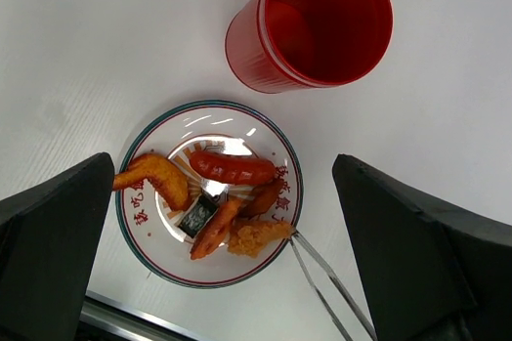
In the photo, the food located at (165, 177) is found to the left of the gripper.
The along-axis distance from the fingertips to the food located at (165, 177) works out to 11.9 centimetres.
